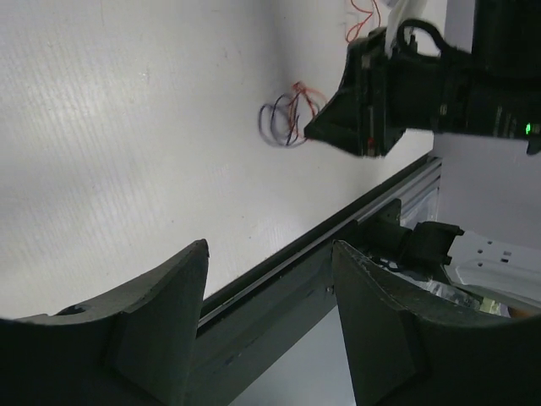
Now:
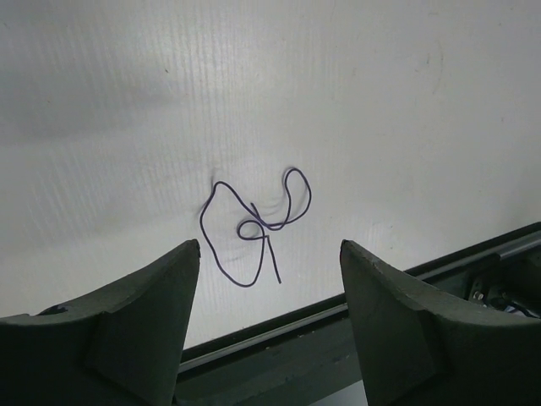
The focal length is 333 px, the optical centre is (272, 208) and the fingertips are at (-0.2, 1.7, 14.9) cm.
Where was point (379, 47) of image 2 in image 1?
[169, 46]
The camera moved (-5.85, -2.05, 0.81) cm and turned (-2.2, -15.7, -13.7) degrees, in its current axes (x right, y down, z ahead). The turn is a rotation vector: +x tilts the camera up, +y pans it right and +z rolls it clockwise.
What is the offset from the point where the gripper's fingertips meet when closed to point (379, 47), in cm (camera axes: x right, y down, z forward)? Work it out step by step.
In image 1: (169, 46)
Lens distortion: small
With the camera's turn undone = (169, 46) rotated by (2.2, 15.7, 13.7) degrees = (303, 26)
Parallax in x = 303 - 379 = -76 px
Pixels from centre = 303 - 272 = 31 px
Depth = (focal length * move right - pixels from centre * move ahead) / parallax = (333 * (-5.85) - 31 * 0.81) / (-76) = (-1948.05 - 25.11) / (-76) = -1973.16 / (-76) = 26.0 cm
Right of the camera = (x - centre x) * depth / focal length = (379 - 272) * 26.0 / 333 = 8.4 cm
Down from the camera = (y - centre y) * depth / focal length = (47 - 208) * 26.0 / 333 = -12.6 cm
Offset = (right, down, depth) - fingertips = (8.4, -12.6, 26.0) - (-0.2, 1.7, 14.9) = (8.6, -14.3, 11.1) cm
If I closed now, would that point be between the fingertips? no
